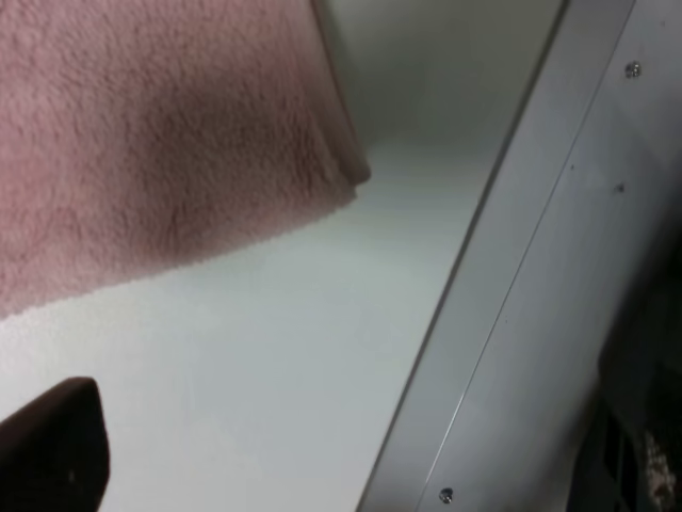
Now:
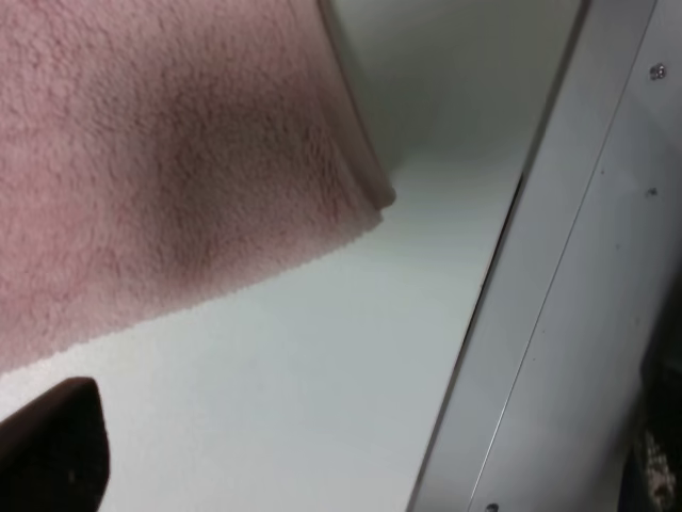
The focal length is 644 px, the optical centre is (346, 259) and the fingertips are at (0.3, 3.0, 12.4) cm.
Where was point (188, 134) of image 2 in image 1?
[158, 95]
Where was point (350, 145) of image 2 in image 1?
[327, 117]
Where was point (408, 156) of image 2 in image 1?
[385, 138]
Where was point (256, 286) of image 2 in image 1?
[224, 257]
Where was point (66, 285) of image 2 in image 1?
[24, 245]
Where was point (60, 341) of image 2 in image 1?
[15, 303]
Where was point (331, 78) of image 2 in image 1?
[312, 46]
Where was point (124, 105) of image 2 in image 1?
[93, 59]
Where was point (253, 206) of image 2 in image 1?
[224, 174]
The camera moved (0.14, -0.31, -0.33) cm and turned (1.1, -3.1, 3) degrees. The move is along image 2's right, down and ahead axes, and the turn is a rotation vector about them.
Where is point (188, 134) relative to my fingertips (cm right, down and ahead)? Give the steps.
Same point in image 1: (158, 95)
Lens distortion: small
Corrected for the turn = (158, 95) rotated by (-1.1, 3.1, -3) degrees = (188, 119)
Disparity in y = 119 - 134 = -15 px
Pixels from centre = 119 - 259 = -140 px
Depth = (focal length · move down - pixels from centre · move ahead) / disparity = (644 · (-0.31) - (-140) · (-0.33)) / (-15) = (-199.64 - 46.2) / (-15) = -245.84 / (-15) = 16.4 cm
Right of the camera = (x - centre x) · depth / focal length = (188 - 346) · 16.4 / 644 = -4.0 cm
Down from the camera = (y - centre y) · depth / focal length = (134 - 259) · 16.4 / 644 = -3.2 cm
Offset = (right, down, depth) - fingertips = (-4.0, -3.2, 16.4) - (0.3, 3.0, 12.4) = (-4.3, -6.2, 4.0) cm
Is that point where the fingertips would close? no
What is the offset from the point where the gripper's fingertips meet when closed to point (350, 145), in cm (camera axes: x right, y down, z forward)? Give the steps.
Same point in image 1: (327, 117)
Lens distortion: small, but there's too little parallax to triangulate reliably
Estimated depth ≈ 17.9 cm
Right of the camera = (x - centre x) · depth / focal length = (350 - 346) · 17.9 / 644 = 0.1 cm
Down from the camera = (y - centre y) · depth / focal length = (145 - 259) · 17.9 / 644 = -3.2 cm
Offset = (right, down, depth) - fingertips = (0.1, -3.2, 17.9) - (0.3, 3.0, 12.4) = (-0.2, -6.2, 5.5) cm
Is that point where the fingertips would close? no
